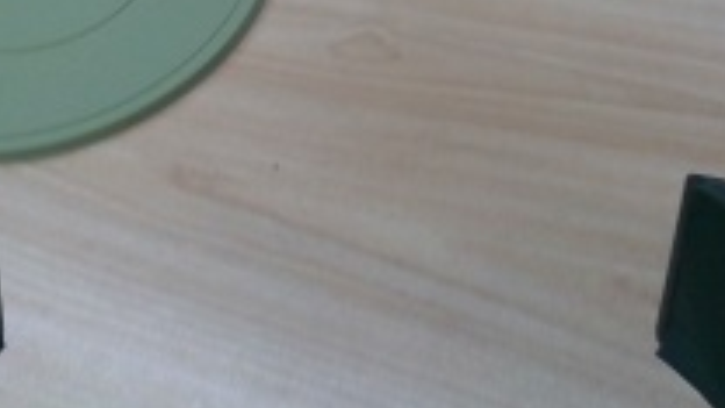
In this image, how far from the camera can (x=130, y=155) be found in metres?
0.211

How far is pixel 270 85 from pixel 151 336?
8.2 cm

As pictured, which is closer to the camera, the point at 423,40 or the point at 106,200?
the point at 106,200

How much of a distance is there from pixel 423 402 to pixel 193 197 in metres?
0.080

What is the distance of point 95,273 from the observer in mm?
192

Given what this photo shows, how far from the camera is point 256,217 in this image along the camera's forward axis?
199 millimetres

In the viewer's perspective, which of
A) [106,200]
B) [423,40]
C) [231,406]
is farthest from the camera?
[423,40]

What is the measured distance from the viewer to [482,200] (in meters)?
0.200

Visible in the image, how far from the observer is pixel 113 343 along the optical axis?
0.183 metres

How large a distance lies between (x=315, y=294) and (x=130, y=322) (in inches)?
1.83

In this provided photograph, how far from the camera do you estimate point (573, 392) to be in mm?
175

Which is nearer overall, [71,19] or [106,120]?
[106,120]

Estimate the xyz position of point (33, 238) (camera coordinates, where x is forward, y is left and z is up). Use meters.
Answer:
(0.198, 0.090, -0.010)

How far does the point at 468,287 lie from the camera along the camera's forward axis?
0.617 feet

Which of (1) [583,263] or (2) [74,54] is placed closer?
(1) [583,263]

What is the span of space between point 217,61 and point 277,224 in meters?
0.061

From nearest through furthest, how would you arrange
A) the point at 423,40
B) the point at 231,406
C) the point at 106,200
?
the point at 231,406
the point at 106,200
the point at 423,40

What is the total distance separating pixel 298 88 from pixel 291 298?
66 millimetres

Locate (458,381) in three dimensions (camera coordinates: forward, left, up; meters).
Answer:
(0.177, -0.021, -0.040)

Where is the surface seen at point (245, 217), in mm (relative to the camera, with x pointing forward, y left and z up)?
(199, 31, -4)

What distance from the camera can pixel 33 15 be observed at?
240 mm

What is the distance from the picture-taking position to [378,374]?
17.8 centimetres
